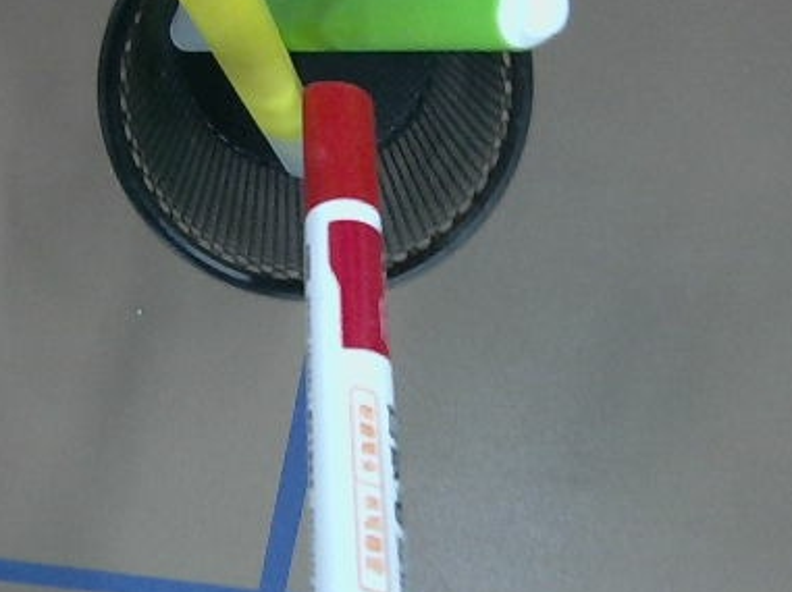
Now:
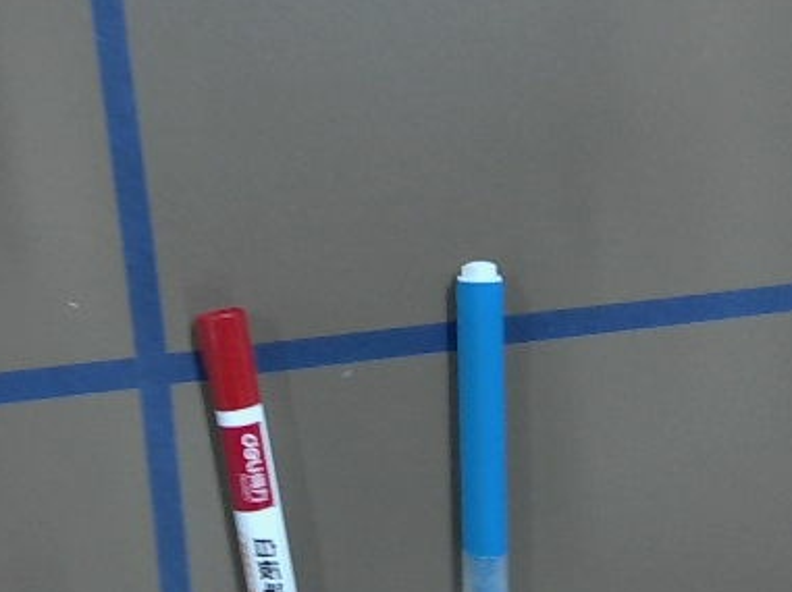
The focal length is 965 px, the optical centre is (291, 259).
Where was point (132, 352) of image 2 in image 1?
out of view
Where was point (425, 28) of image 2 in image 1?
out of view
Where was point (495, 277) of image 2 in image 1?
out of view
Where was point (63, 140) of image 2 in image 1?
out of view
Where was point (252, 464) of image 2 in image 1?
out of view
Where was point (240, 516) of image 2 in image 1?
out of view
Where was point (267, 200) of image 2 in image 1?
out of view
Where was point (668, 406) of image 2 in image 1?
out of view
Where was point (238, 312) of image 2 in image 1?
out of view
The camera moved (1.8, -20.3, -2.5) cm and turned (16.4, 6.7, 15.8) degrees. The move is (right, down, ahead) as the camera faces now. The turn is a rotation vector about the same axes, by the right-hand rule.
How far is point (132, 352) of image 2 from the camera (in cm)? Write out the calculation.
Same point in image 1: out of view, so can't triangulate
Estimated depth ≈ 31.1 cm
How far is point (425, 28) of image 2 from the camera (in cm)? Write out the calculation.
Same point in image 1: out of view, so can't triangulate
Estimated depth ≈ 32.4 cm
